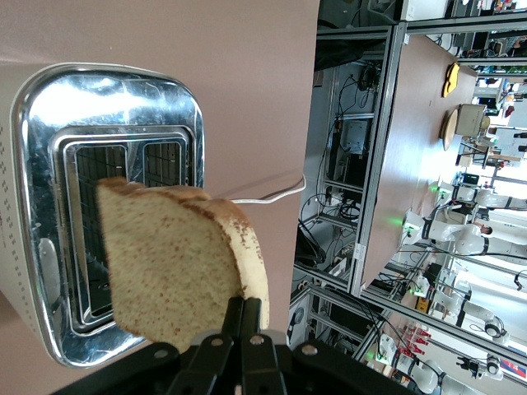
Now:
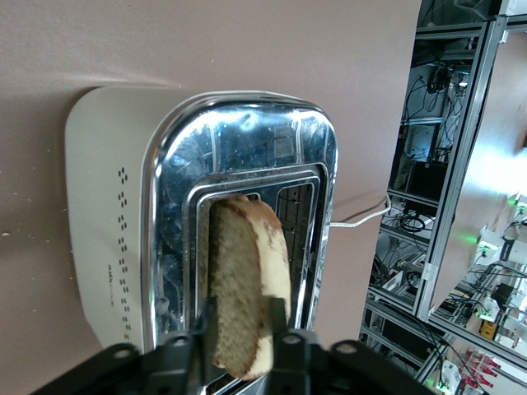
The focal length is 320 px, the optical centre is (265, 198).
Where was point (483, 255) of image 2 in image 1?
[408, 235]
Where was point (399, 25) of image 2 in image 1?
[300, 24]
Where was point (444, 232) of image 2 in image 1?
[369, 214]
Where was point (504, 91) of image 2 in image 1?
[412, 87]
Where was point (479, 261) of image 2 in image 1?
[405, 240]
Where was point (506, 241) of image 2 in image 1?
[426, 221]
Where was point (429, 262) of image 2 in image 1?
[358, 242]
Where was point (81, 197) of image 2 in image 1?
out of view
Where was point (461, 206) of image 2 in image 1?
[383, 191]
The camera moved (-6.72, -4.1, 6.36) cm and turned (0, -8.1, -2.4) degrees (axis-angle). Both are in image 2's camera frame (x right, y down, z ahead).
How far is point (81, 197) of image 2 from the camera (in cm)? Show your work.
In image 1: out of view, so can't triangulate
Depth by eye ~ 22.7 cm
